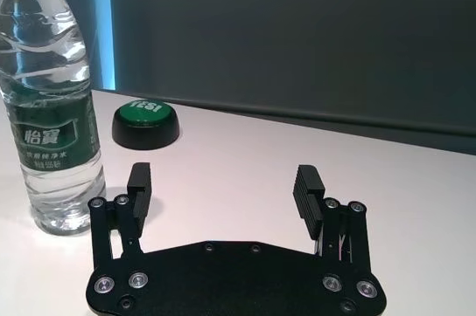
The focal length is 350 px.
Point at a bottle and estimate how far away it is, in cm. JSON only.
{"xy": [42, 66], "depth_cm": 22.3}
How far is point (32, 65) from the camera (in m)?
0.221
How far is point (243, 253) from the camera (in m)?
0.111
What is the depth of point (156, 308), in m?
0.094
